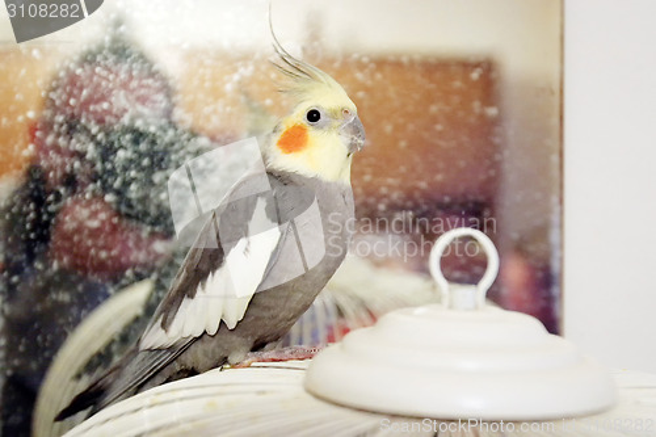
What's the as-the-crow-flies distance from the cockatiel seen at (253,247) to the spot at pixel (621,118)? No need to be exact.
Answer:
Around 9 inches, point to point.
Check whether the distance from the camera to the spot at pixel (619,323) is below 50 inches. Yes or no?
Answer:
Yes
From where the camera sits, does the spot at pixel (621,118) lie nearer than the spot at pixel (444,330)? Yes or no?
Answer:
No
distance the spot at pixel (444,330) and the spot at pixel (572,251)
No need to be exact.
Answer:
Straight line: 9 inches.
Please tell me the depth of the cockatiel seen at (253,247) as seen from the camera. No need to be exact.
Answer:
Roughly 18 inches.
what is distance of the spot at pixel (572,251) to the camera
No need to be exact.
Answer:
It's 20 inches away.
